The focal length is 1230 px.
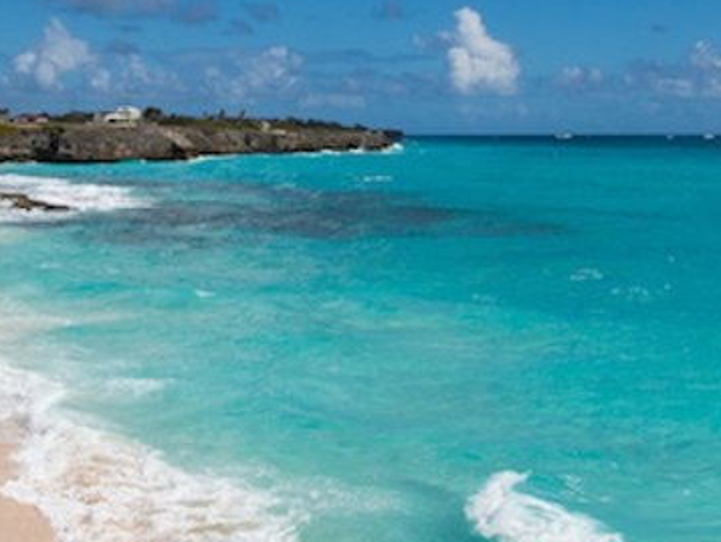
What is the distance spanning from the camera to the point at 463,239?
144 feet

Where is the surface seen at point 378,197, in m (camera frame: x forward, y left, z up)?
(68.42, -0.78, 4.16)

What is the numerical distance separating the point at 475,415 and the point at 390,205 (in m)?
45.4

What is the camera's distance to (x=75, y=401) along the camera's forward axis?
1627 cm

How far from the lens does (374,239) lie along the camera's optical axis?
4299 centimetres

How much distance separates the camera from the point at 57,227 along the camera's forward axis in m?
45.4

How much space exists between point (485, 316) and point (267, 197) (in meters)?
42.0

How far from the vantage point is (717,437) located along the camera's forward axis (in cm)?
1566

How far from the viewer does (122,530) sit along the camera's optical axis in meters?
11.2

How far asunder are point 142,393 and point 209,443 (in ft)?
9.31

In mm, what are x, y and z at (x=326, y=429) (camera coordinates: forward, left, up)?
(15410, 480, -1952)

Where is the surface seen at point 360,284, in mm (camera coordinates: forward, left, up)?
(30461, 103, -293)

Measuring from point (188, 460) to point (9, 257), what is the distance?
880 inches

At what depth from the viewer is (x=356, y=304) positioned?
26781 mm

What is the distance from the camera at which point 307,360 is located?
783 inches

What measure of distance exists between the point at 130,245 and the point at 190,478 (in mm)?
26701

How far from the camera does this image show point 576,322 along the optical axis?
2480cm

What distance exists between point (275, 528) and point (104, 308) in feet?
46.9
